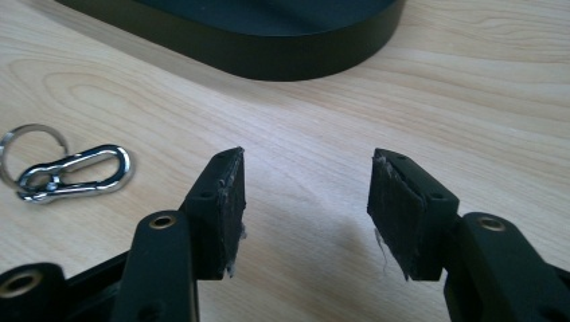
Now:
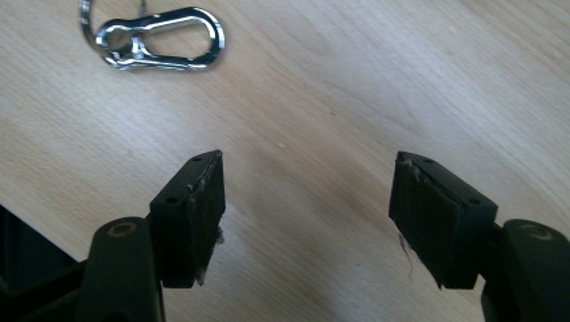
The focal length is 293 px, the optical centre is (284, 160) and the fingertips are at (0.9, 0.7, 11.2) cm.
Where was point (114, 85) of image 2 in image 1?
[28, 221]
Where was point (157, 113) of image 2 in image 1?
[65, 237]
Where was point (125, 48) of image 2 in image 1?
[42, 185]
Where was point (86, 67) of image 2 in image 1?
[1, 210]
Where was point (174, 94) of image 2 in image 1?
[83, 216]
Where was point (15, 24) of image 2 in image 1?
out of view
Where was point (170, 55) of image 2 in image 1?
[80, 182]
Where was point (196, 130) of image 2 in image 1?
[103, 246]
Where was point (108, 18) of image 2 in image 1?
[28, 165]
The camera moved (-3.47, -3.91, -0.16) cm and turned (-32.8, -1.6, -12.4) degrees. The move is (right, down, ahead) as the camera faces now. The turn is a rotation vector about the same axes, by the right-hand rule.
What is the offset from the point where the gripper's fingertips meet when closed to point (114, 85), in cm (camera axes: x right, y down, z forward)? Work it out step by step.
Match in image 1: (28, 221)
Lens distortion: small
With the camera's turn undone = (28, 221) rotated by (32.8, 1.6, 12.4) degrees = (28, -14)
Disparity in y = -14 - 85 = -99 px
Pixels from centre = -14 - 160 = -174 px
Depth = (focal length * move down - pixels from centre * move ahead) / disparity = (293 * (-3.91) - (-174) * (-0.16)) / (-99) = (-1145.63 - 27.84) / (-99) = -1173.47 / (-99) = 11.9 cm
Right of the camera = (x - centre x) * depth / focal length = (114 - 284) * 11.9 / 293 = -6.9 cm
Down from the camera = (y - centre y) * depth / focal length = (85 - 160) * 11.9 / 293 = -3.0 cm
From the fingertips = (right, down, depth) - fingertips = (-6.9, -3.0, 11.9) - (0.9, 0.7, 11.2) = (-7.8, -3.7, 0.7) cm
Would closing now pinch that exact spot? no
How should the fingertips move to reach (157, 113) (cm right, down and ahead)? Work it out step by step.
Match in image 1: (65, 237)
Lens distortion: small
With the camera's turn undone = (65, 237) rotated by (32.8, 1.6, 12.4) degrees = (71, 14)
Disparity in y = 14 - 113 = -99 px
Pixels from centre = 14 - 160 = -146 px
Depth = (focal length * move down - pixels from centre * move ahead) / disparity = (293 * (-3.91) - (-146) * (-0.16)) / (-99) = (-1145.63 - 23.36) / (-99) = -1168.99 / (-99) = 11.8 cm
Right of the camera = (x - centre x) * depth / focal length = (157 - 284) * 11.8 / 293 = -5.1 cm
Down from the camera = (y - centre y) * depth / focal length = (113 - 160) * 11.8 / 293 = -1.9 cm
From the fingertips = (right, down, depth) - fingertips = (-5.1, -1.9, 11.8) - (0.9, 0.7, 11.2) = (-6.0, -2.6, 0.6) cm
Would closing now pinch that exact spot? no
